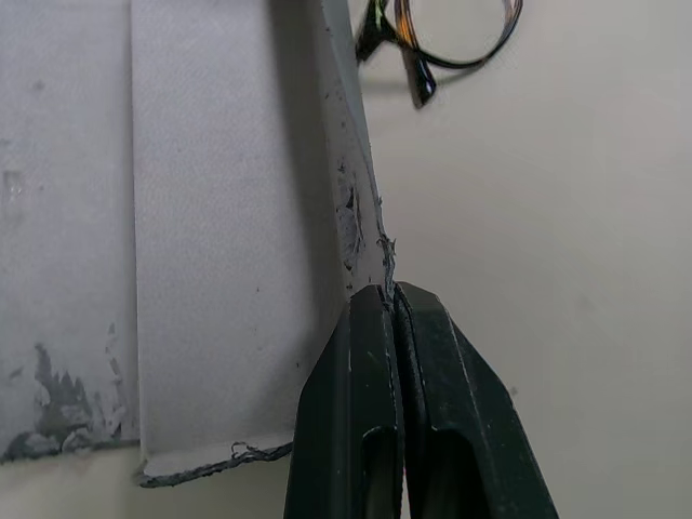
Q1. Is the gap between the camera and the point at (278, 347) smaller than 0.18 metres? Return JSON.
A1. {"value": true}

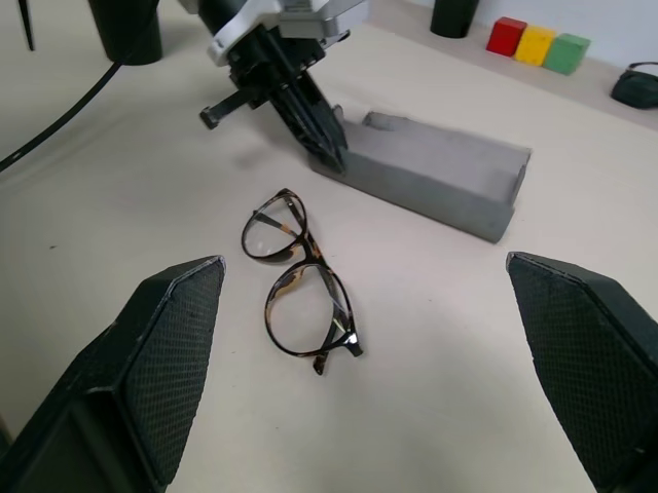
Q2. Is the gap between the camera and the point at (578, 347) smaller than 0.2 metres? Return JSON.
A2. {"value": true}

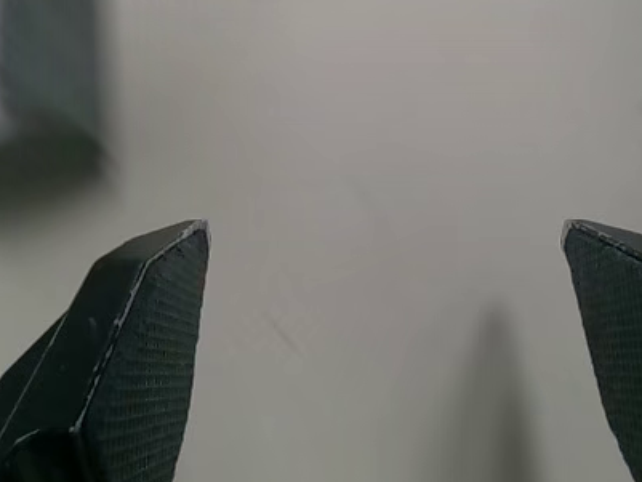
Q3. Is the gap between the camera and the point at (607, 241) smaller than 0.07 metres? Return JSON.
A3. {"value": false}

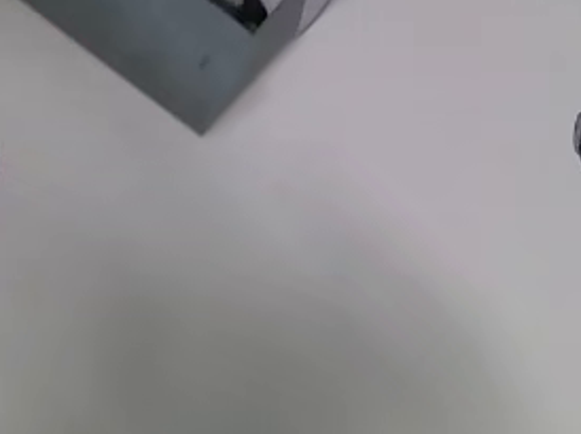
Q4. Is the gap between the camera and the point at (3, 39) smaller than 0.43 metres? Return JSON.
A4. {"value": true}

